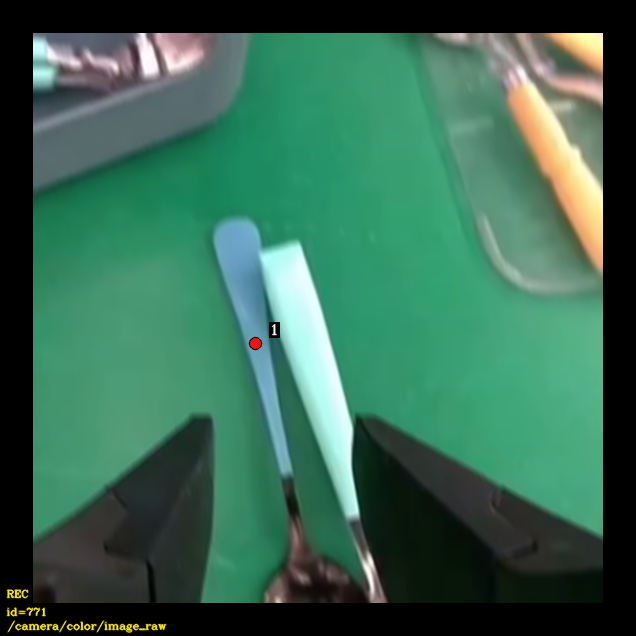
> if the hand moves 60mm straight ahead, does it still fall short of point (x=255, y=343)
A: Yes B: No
A
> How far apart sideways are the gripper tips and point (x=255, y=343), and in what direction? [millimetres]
5mm to the left
